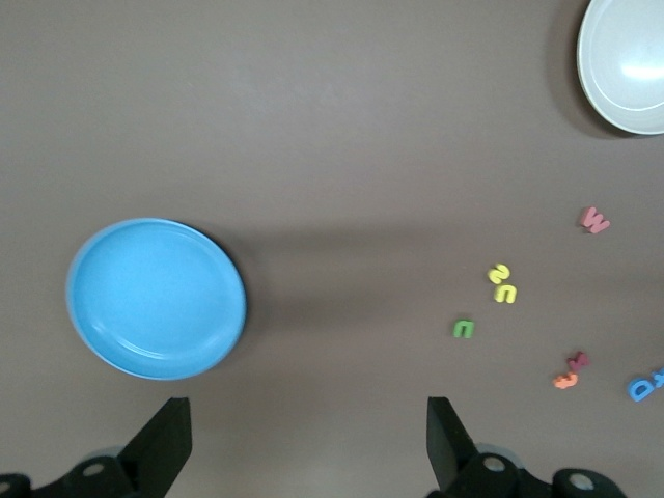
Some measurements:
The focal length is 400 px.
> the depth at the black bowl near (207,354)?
I can't see the black bowl here.
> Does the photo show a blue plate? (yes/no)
yes
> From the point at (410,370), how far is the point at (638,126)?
The straight-line distance between the point at (410,370) and the point at (638,126) is 406 millimetres.
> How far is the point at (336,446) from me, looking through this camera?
The image puts the point at (336,446) at a depth of 557 millimetres.
